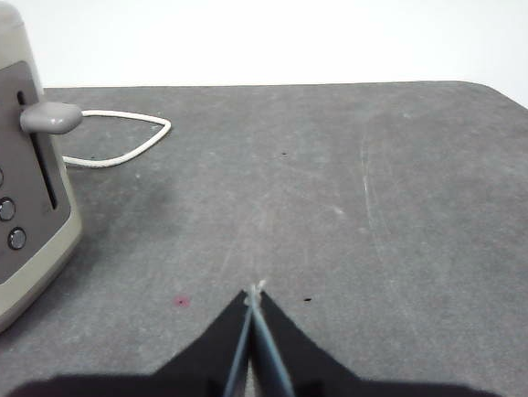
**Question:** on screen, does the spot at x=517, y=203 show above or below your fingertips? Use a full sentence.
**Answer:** The spot at x=517, y=203 appears above the fingertips in the photo.

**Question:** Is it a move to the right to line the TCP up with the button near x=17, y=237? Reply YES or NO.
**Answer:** NO

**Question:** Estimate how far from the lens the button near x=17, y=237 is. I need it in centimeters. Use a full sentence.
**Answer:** From the look of it, the button near x=17, y=237 is 25.1cm from the camera.

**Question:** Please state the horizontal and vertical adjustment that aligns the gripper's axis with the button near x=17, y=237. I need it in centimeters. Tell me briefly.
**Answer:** Shift 14.6cm left and 2.9cm down.

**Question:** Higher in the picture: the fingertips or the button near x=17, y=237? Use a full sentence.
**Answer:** The button near x=17, y=237 is higher in the picture.

